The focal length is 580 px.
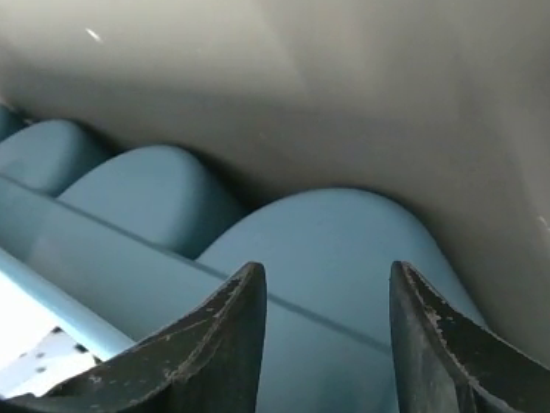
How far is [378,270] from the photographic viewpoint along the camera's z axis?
17.5cm

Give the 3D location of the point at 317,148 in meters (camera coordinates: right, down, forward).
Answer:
(0.015, -0.020, 0.202)

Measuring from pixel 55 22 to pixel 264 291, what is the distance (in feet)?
0.545

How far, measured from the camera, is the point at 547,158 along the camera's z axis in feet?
0.429

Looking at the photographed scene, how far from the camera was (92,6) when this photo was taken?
208 mm

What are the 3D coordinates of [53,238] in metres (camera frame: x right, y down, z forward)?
(-0.094, 0.014, 0.261)

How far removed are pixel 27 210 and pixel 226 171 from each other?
0.096 meters

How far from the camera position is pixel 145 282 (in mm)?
215

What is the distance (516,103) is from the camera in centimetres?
12.1

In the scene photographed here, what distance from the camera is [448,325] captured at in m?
0.096

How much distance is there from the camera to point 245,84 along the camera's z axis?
19.2 centimetres

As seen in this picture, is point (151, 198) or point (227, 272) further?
point (151, 198)

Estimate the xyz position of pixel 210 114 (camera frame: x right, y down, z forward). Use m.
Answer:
(-0.025, -0.037, 0.234)

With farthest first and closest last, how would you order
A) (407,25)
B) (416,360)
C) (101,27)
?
(101,27) > (407,25) > (416,360)

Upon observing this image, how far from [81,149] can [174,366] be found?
0.280 metres

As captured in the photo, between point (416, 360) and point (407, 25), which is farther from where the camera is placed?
point (407, 25)

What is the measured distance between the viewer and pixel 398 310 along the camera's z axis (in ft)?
0.407

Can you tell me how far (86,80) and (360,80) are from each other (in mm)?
184

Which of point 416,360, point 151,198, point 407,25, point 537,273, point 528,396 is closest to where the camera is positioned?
point 528,396

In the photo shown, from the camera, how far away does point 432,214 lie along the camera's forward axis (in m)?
0.195

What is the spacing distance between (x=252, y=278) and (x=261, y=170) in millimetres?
133

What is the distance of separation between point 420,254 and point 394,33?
81mm

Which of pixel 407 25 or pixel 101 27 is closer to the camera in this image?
pixel 407 25
